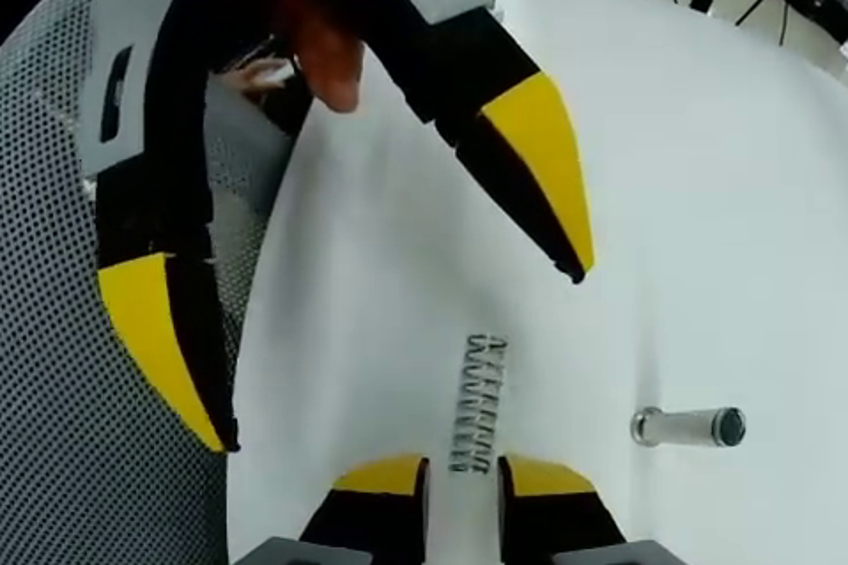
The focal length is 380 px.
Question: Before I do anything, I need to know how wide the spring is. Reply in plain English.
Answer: Close to 16 mm.

